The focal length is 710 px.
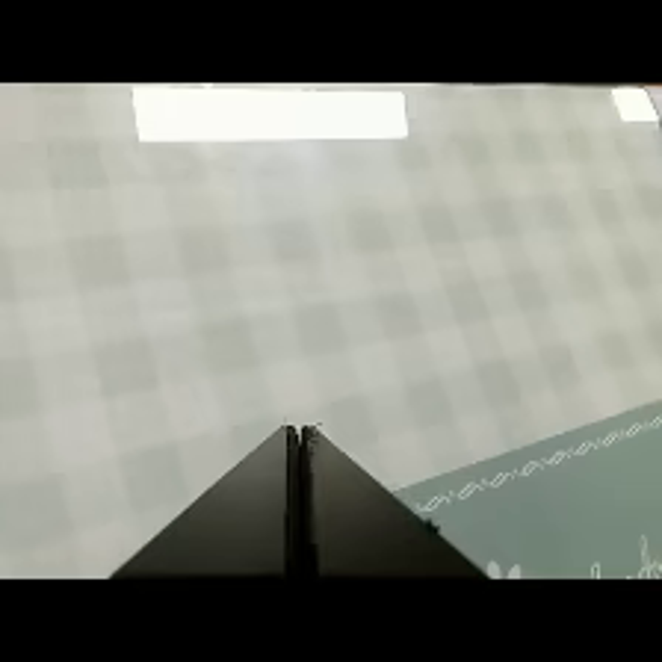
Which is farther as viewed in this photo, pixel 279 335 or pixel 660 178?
pixel 660 178

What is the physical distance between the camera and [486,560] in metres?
0.548

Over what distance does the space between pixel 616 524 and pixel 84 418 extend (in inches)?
17.68

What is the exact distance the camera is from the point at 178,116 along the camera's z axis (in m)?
0.559

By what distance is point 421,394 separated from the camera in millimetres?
573

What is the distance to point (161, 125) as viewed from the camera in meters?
0.549

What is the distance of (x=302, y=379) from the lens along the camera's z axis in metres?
0.533

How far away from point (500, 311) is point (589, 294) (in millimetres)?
117

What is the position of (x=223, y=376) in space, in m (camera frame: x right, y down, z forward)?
(-0.061, 0.025, 0.508)

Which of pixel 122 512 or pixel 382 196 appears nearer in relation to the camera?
pixel 122 512

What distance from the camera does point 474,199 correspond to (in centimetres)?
66.5

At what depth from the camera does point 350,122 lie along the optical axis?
2.079ft

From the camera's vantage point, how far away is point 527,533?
571 millimetres

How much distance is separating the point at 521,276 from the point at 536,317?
1.62 inches

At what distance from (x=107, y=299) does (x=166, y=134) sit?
14.8 centimetres

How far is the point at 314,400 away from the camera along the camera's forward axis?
531 mm

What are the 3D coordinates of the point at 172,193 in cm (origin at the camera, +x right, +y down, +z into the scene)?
(-10.2, -11.2, 53.6)

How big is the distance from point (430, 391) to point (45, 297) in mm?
301

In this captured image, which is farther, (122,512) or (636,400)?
(636,400)

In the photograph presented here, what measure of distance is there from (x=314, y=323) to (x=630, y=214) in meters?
0.415

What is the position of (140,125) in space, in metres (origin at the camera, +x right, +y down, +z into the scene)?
(-0.128, -0.166, 0.541)
